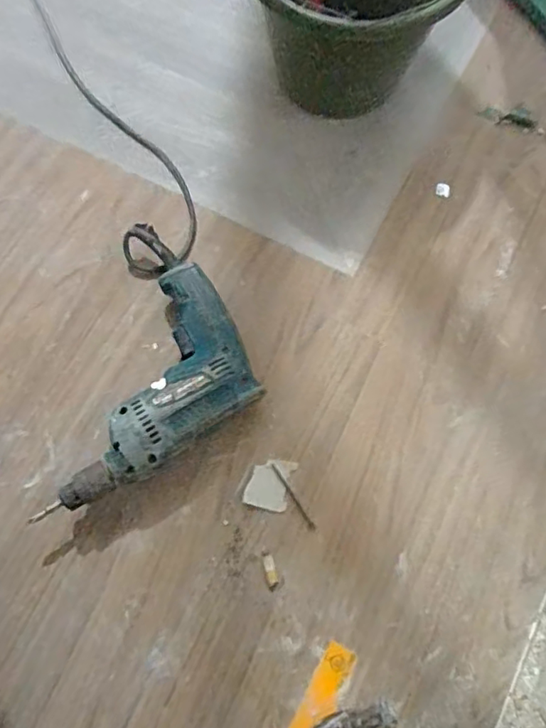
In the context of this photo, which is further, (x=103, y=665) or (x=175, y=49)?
(x=175, y=49)

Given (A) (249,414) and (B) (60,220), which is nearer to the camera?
(A) (249,414)

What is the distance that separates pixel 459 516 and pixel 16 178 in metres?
0.628

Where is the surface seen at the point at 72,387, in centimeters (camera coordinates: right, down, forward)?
(-21.4, 2.5, 60.1)

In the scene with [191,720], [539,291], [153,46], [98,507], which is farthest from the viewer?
[153,46]

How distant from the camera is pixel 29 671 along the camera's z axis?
0.513 meters

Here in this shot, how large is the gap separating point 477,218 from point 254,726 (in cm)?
56.9

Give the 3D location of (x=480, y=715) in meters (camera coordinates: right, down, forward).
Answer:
(0.183, 0.310, 0.497)

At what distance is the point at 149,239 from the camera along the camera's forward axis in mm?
616

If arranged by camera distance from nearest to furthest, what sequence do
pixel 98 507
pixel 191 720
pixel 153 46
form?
1. pixel 191 720
2. pixel 98 507
3. pixel 153 46

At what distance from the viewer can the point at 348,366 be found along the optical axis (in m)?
0.595

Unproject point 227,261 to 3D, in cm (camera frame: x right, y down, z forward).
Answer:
(-5.2, -11.6, 63.9)

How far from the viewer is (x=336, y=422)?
1.891ft

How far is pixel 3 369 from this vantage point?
0.605 m

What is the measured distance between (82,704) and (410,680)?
0.967 ft

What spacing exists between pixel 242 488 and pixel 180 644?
0.151 metres

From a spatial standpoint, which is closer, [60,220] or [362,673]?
[362,673]

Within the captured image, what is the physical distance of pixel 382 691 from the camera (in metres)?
0.504

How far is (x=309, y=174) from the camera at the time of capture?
2.204 ft

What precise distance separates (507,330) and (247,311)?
27.9 cm

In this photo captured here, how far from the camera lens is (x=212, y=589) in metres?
0.534

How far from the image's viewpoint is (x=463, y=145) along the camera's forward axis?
26.28 inches

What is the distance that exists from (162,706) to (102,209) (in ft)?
1.720
